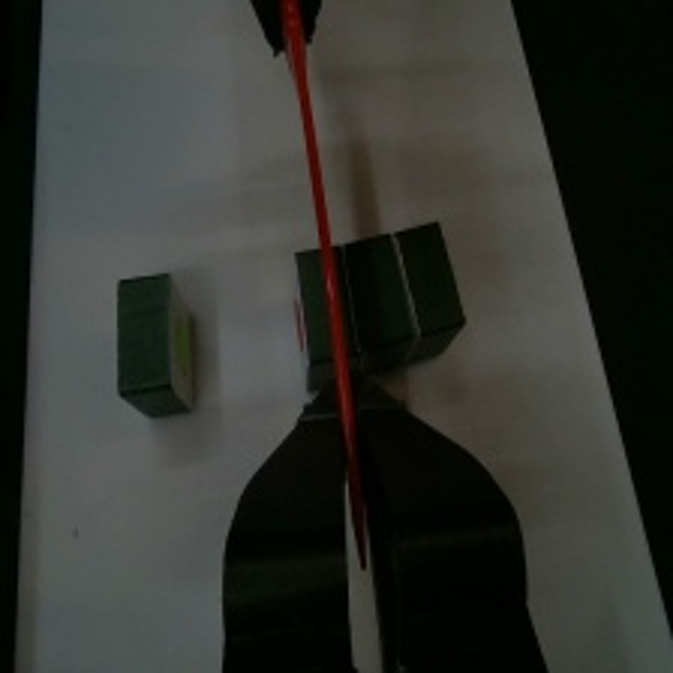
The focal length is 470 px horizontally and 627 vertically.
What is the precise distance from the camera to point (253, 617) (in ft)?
0.22

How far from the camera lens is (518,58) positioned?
0.25 metres

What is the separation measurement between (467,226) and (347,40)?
9.9 centimetres

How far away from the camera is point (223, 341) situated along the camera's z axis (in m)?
0.21

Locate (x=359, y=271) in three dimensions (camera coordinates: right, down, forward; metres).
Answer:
(0.008, -0.017, 0.167)

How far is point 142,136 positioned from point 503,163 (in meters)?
0.18

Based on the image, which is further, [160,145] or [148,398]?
[160,145]

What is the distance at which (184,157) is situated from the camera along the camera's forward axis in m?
0.23

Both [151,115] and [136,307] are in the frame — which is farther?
[151,115]

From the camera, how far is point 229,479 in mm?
194

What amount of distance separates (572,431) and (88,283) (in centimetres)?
22.4

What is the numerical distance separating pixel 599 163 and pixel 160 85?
227 mm

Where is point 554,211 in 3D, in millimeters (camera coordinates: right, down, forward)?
(109, -47, 230)

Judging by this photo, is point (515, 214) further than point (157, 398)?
Yes

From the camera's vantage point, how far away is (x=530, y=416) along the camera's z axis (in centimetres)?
20.7

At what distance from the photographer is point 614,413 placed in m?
0.21

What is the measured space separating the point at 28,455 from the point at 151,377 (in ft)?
0.23

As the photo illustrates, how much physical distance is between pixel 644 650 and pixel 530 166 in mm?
171

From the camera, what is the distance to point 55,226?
214 mm

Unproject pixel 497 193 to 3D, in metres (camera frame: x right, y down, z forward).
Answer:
(0.080, -0.053, 0.230)

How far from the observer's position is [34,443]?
0.633ft
